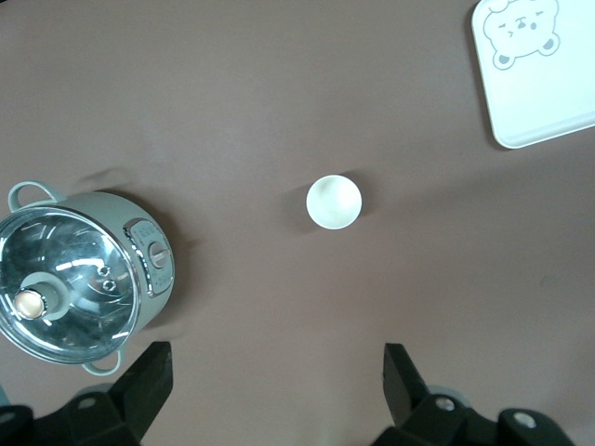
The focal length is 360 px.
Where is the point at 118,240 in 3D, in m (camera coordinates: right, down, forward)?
(-0.252, 0.018, 0.496)

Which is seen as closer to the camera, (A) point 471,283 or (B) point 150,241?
(B) point 150,241

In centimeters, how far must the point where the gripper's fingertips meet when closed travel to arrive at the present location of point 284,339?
50.7

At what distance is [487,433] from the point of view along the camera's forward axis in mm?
99

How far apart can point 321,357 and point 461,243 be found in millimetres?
315

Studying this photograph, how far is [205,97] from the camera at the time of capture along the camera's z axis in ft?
1.87

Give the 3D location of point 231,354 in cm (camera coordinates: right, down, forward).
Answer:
(-12.7, 23.6, 66.6)

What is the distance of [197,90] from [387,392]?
0.55m

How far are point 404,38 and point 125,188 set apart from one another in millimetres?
507

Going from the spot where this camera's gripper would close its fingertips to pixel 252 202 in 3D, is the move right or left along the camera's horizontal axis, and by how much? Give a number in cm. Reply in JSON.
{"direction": "left", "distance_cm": 7.0}

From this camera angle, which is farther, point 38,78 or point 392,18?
point 38,78

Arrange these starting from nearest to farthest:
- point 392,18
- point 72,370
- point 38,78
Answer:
point 392,18, point 38,78, point 72,370

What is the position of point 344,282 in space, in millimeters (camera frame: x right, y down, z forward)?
(75, 94, 619)

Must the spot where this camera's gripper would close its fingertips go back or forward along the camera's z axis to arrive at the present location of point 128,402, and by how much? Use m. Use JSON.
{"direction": "back", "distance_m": 0.048}

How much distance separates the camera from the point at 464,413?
10.0 cm

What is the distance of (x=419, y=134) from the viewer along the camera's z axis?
55.8 centimetres

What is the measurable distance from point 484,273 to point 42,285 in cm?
66.1

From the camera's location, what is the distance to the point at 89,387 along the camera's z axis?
704 millimetres

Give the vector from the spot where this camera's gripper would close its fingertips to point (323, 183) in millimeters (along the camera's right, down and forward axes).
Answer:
(44, -125, 352)

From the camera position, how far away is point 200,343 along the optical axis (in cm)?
66.6

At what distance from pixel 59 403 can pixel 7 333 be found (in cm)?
27.4

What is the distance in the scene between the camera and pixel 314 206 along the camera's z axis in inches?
20.74

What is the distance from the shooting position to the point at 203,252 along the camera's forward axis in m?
0.63

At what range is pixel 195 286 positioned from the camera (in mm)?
643

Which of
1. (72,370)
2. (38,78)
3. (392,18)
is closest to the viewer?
(392,18)

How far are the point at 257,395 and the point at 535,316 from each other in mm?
514
